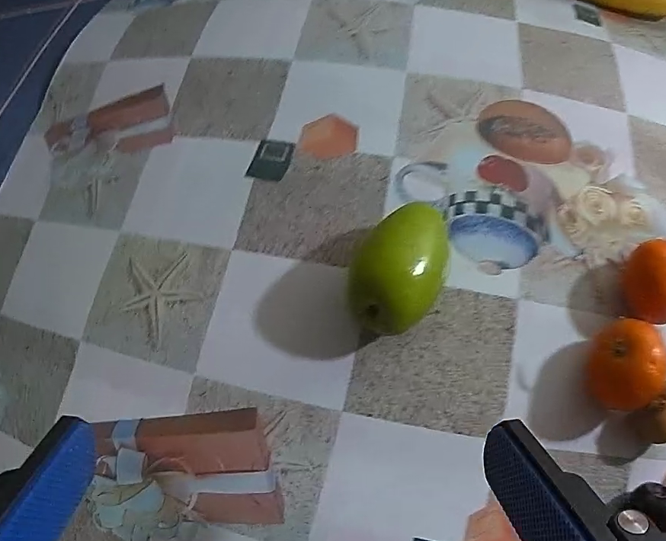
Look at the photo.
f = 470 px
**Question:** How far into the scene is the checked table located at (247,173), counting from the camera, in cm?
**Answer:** Maybe 23.1 centimetres.

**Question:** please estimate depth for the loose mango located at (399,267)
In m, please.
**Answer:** The camera is 0.169 metres from the loose mango located at (399,267).

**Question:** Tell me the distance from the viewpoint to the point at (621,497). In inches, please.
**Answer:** The point at (621,497) sits about 6.1 inches away.

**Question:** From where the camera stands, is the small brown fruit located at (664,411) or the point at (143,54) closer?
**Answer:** The small brown fruit located at (664,411) is in front.

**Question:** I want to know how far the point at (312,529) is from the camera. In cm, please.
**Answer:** The point at (312,529) sits about 16.6 centimetres away.

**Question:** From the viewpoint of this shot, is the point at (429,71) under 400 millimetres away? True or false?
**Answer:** True.

